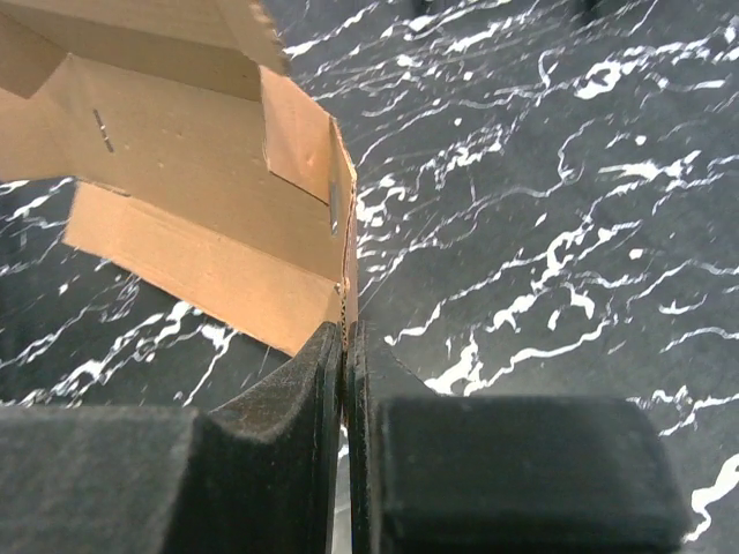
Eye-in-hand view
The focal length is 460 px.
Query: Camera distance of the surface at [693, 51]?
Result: approx. 33.6 centimetres
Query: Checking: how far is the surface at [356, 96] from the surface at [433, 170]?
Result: approx. 10.0 centimetres
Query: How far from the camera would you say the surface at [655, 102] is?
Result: approx. 32.1 centimetres
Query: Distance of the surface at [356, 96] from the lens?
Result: approx. 36.7 centimetres
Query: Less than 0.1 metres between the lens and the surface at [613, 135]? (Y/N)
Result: N
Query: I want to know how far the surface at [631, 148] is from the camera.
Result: approx. 30.8 centimetres
